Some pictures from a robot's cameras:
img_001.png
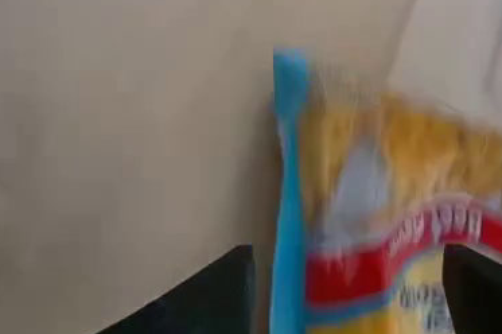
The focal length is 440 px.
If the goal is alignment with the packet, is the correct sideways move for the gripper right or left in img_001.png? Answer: right
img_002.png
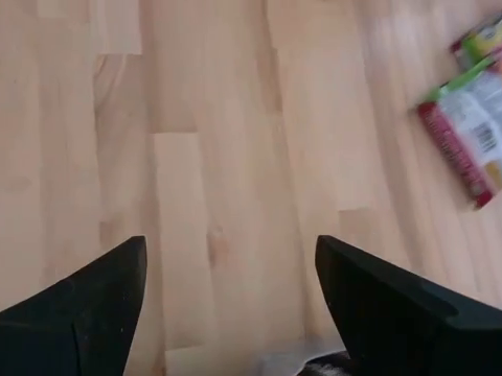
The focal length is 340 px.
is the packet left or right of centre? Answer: right
